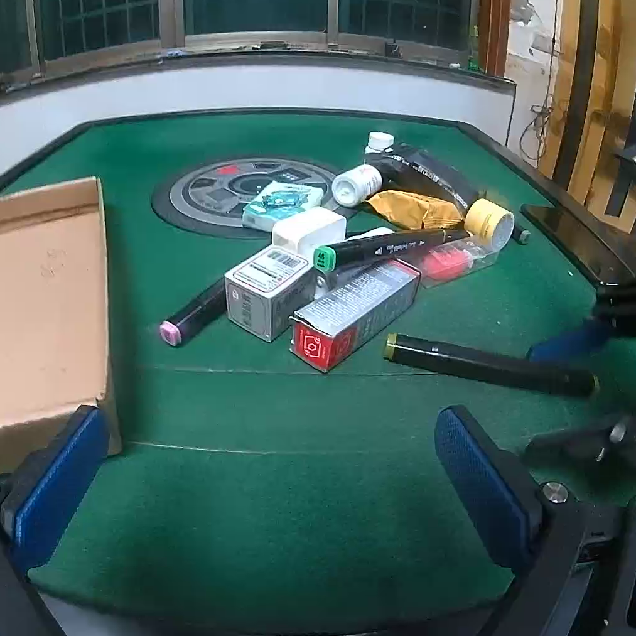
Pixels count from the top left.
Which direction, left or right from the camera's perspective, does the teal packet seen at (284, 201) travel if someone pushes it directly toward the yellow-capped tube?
right
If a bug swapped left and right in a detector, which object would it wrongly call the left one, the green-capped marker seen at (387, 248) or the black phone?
the black phone
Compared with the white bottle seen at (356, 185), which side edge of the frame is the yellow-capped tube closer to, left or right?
right
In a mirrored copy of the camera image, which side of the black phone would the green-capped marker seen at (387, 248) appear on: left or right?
right
